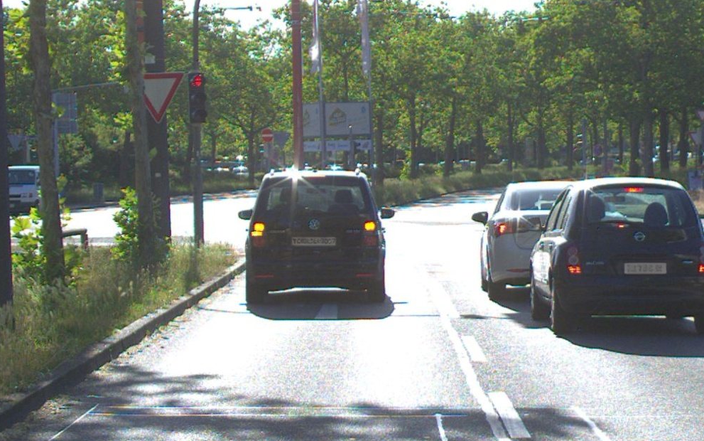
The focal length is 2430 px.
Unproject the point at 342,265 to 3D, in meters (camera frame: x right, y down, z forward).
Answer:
(-0.11, 0.54, 29.40)

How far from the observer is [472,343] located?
22857 mm

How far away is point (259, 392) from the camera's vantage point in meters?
17.5

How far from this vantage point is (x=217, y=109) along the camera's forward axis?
1543 inches

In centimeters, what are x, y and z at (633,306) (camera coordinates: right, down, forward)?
(270, 83, 2329)

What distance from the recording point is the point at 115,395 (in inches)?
687

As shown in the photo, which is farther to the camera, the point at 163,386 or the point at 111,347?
the point at 111,347

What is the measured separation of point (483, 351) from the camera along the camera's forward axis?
21.8 metres

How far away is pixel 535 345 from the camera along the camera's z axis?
23.1m

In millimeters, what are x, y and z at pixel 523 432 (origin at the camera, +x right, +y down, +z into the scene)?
(1051, 1291, 14911)

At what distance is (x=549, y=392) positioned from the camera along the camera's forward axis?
17612mm

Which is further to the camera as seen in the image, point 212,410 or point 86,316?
point 86,316

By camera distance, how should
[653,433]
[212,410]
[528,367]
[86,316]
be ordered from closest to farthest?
[653,433], [212,410], [528,367], [86,316]

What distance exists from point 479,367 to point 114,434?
5.56 metres

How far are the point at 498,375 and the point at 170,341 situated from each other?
484 cm

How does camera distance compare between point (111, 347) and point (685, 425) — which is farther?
point (111, 347)

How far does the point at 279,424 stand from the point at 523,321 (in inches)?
442

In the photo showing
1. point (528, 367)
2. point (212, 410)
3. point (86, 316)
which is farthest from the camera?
point (86, 316)

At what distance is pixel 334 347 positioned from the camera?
73.2ft

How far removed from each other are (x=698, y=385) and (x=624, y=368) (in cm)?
146

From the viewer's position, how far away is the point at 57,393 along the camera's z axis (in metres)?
16.0

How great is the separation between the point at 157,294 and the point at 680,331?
623 cm

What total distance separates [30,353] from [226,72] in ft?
64.9
